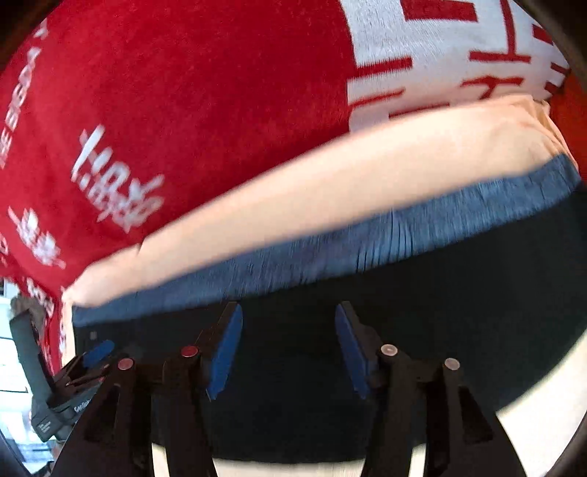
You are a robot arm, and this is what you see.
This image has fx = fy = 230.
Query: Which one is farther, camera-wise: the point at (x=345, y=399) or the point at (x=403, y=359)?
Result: the point at (x=345, y=399)
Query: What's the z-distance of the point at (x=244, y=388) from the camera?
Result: around 148 mm
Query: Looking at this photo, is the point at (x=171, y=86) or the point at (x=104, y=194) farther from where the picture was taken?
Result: the point at (x=104, y=194)
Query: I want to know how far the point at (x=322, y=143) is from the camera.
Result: around 194 mm
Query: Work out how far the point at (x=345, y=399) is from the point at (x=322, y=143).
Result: around 210 mm
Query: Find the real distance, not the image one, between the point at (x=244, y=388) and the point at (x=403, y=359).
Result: around 128 mm
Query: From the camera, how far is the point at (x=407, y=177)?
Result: around 156 mm
